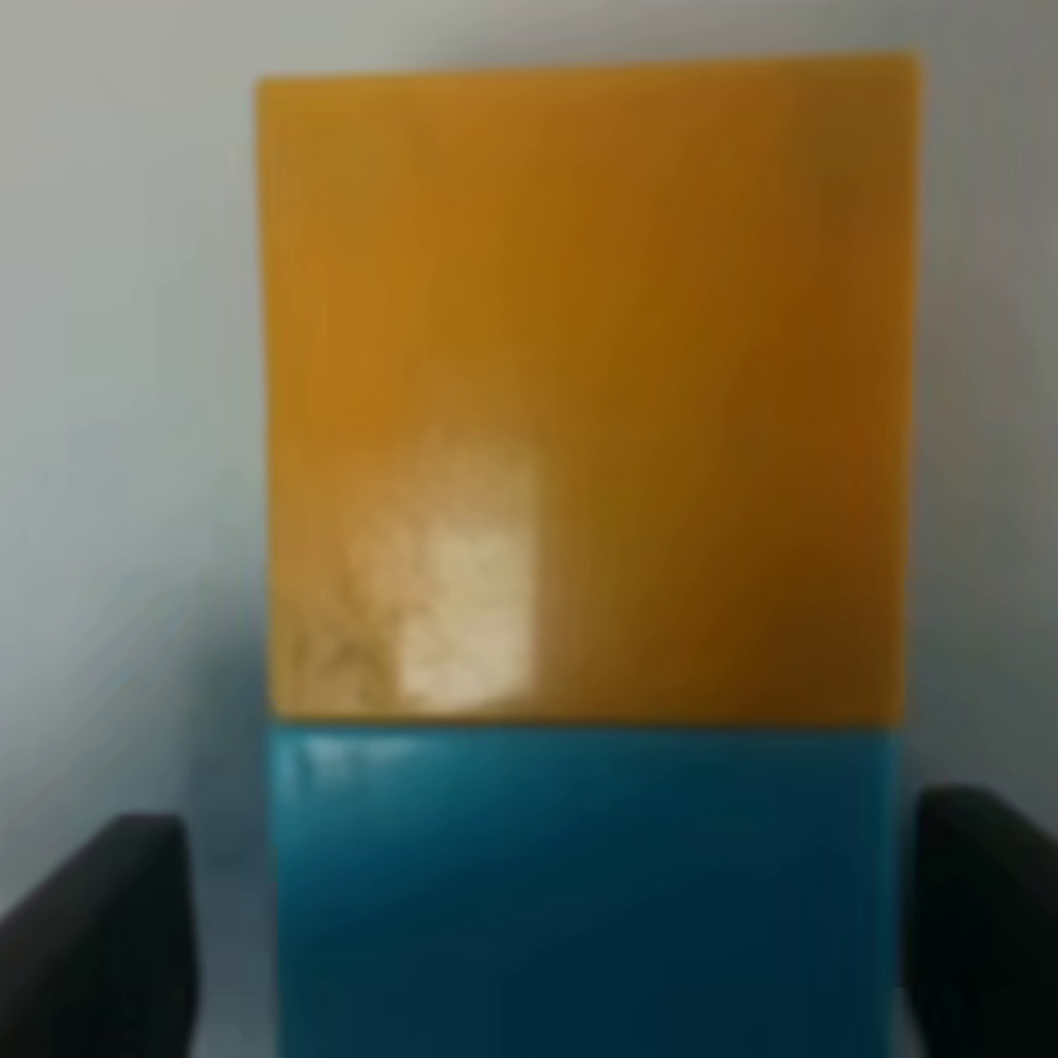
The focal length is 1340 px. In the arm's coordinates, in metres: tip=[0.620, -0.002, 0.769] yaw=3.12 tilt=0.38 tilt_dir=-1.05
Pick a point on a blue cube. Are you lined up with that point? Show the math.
Blue cube: pixel (578, 869)
Where the gripper would land: (521, 865)
Error right in the image ≈ 0.007 m
Error up in the image ≈ 0.008 m
Image right, in the arm's axes = (cos(yaw), sin(yaw)) = (cos(3.12), sin(3.12)) = (-1.000, 0.022)
Image up, in the arm's axes = (-sin(yaw), cos(yaw)) = (-0.022, -1.000)
Move = error right × image right + error up × image up = 0.007 × (-1.000, 0.022) + 0.008 × (-0.022, -1.000) = (-0.007, -0.008) m
Goal = tip + move = (0.620, -0.002) + (-0.007, -0.008) = (0.613, -0.010) m
Distance to move = √((-0.007)² + (-0.008)²) = 0.011 m
Lined up (within 0.02 m)? 0.011 < 0.02, so yes
